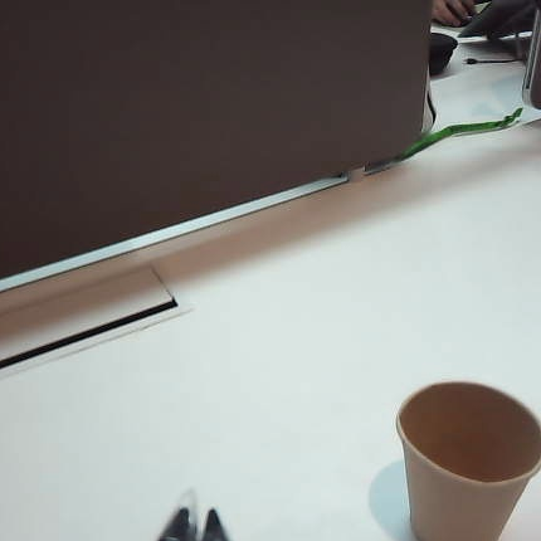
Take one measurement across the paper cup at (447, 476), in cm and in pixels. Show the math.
Actual size ≈ 10.2 cm
Edge pixels: (414, 533), (497, 392)
Size in pixels = √((497 - 414)² + (533 - 392)²) = 164 px
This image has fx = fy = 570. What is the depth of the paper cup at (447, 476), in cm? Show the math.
Distance from the camera = focal length · actual size / size in pixels = 570 · 10.2 / 164 = 35.5 cm
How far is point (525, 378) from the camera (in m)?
0.46
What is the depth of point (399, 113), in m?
0.75
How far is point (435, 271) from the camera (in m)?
0.59
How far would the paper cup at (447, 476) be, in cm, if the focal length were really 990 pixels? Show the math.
Distance from the camera = focal length · actual size / size in pixels = 990 · 10.2 / 164 = 61.6 cm
